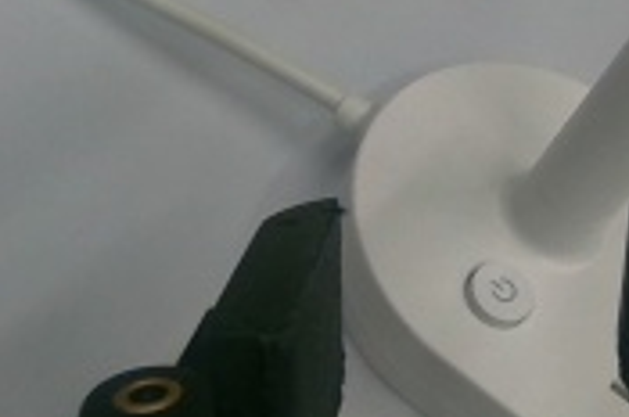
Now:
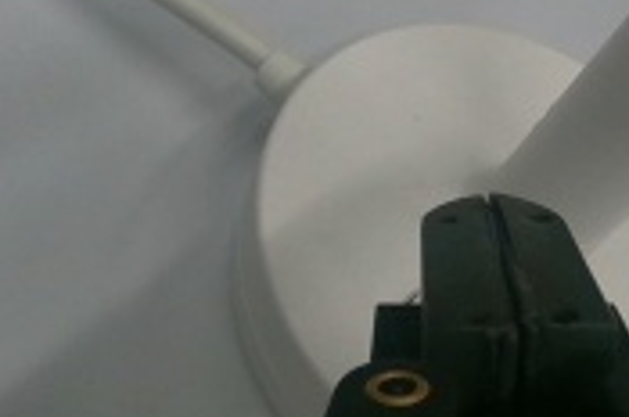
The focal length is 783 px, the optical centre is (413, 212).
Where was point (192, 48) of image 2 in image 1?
[277, 96]
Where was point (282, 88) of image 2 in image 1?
[355, 124]
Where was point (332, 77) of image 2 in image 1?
[395, 113]
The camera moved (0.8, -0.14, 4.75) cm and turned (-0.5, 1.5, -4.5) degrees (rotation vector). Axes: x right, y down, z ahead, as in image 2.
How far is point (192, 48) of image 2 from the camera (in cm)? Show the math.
Match in image 1: (277, 96)
Lens distortion: small
Without the rotation = (277, 96) rotated by (0.5, -1.5, 4.5) degrees = (265, 77)
Parallax in x = 265 - 192 = 73 px
Pixels from centre = 265 - 413 = -148 px
Depth = (focal length * move right - pixels from centre * move ahead) / parallax = (783 * 0.8 - (-148) * 4.75) / 73 = (626.4 - (-703)) / 73 = 1329.4 / 73 = 18.2 cm
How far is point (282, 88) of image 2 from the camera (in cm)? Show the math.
Match in image 1: (355, 124)
Lens distortion: small
Without the rotation = (355, 124) rotated by (0.5, -1.5, 4.5) degrees = (342, 112)
Parallax in x = 342 - 282 = 60 px
Pixels from centre = 342 - 413 = -71 px
Depth = (focal length * move right - pixels from centre * move ahead) / parallax = (783 * 0.8 - (-71) * 4.75) / 60 = (626.4 - (-337.25)) / 60 = 963.65 / 60 = 16.1 cm
